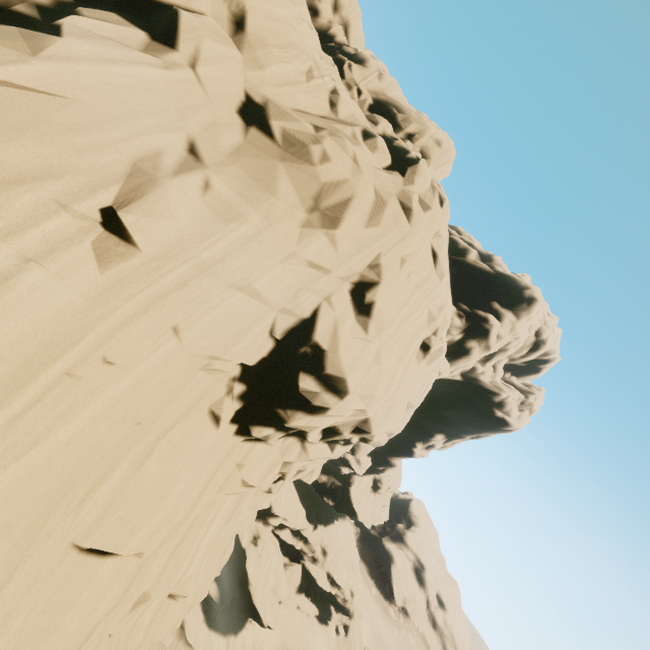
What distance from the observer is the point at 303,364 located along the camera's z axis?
34.4ft

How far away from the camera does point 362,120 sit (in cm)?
1423

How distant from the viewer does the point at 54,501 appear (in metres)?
5.75

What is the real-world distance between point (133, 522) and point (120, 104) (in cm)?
893

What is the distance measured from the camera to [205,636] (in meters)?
27.9

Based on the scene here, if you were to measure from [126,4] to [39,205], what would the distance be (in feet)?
24.6

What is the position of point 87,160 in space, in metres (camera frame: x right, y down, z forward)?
(-3.64, -2.52, 4.99)

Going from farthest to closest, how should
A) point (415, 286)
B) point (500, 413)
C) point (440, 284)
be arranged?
point (500, 413) > point (440, 284) > point (415, 286)

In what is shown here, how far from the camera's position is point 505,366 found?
40.1 m

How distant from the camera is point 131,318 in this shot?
6.17 m

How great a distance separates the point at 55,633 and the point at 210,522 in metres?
4.25

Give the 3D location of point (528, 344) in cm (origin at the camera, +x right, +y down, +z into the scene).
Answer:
(2236, 217, 3569)

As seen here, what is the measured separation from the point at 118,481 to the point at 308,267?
6882mm

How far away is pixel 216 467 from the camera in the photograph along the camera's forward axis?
1015 cm

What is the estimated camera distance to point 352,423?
12.4 meters

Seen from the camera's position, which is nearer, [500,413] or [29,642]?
[29,642]

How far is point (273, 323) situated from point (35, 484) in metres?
6.13

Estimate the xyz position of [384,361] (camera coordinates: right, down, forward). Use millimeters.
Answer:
(2249, 1365, 12305)

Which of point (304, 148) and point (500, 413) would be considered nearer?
point (304, 148)

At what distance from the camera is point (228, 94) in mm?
8625

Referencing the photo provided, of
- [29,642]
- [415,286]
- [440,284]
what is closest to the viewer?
[29,642]

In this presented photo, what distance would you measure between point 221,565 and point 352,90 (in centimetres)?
2804
